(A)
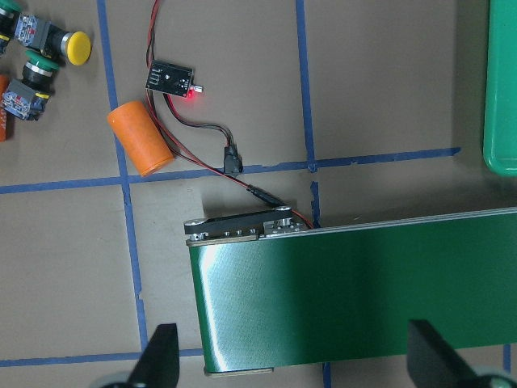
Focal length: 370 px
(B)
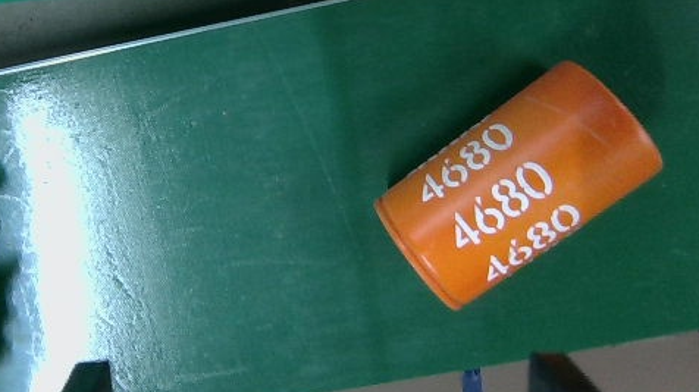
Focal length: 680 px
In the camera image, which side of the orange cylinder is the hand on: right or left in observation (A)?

right

